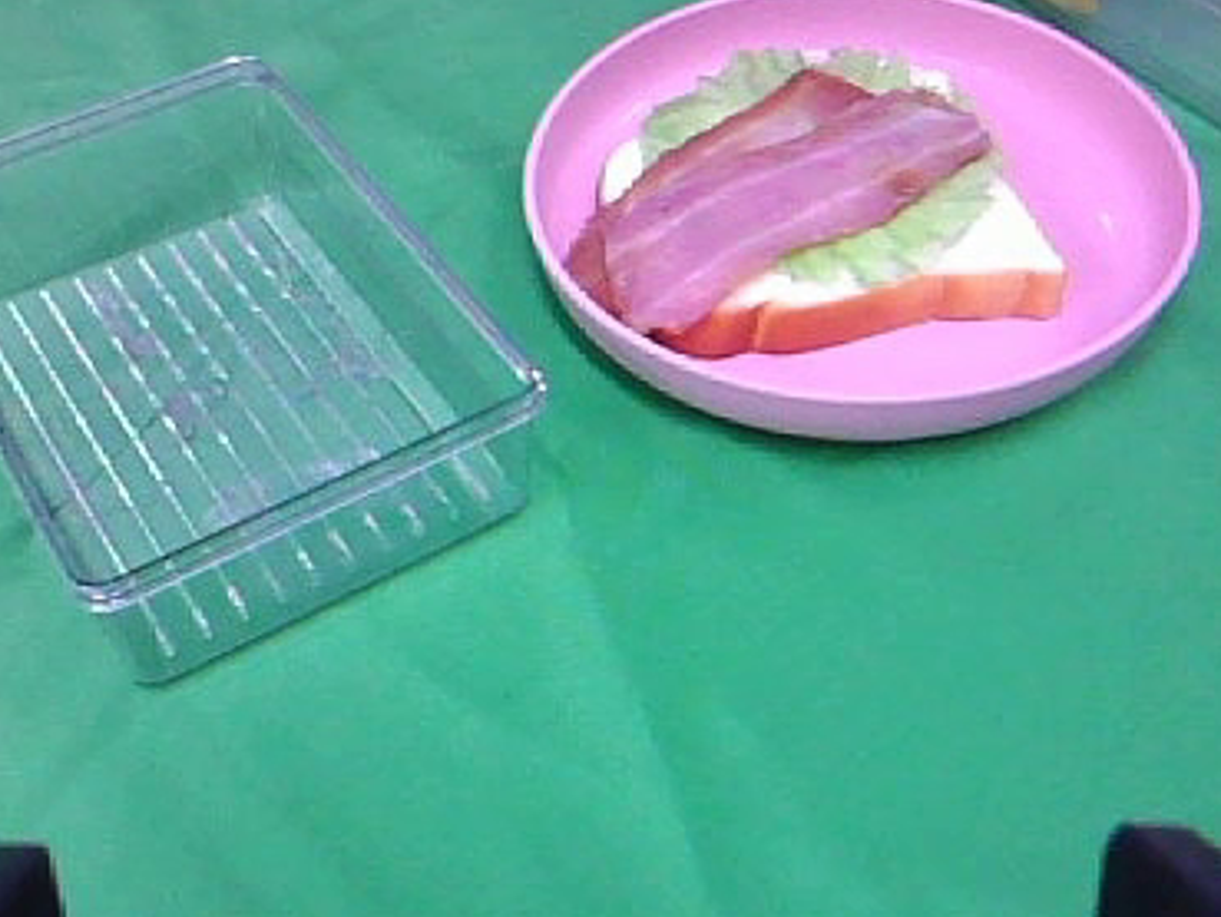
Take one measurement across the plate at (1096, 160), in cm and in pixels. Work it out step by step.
Actual span ≈ 20.8 cm
Opposite edges: (527, 210), (1199, 210)
Span in pixels = 1199 - 527 = 672 px
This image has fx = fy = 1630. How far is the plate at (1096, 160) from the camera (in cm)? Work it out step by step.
Distance from the camera = focal length · actual span / span in pixels = 1630 · 20.8 / 672 = 50.5 cm
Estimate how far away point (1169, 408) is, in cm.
49.1
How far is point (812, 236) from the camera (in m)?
0.50
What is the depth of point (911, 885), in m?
0.39
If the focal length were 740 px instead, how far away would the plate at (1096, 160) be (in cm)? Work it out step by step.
Distance from the camera = focal length · actual span / span in pixels = 740 · 20.8 / 672 = 22.9 cm
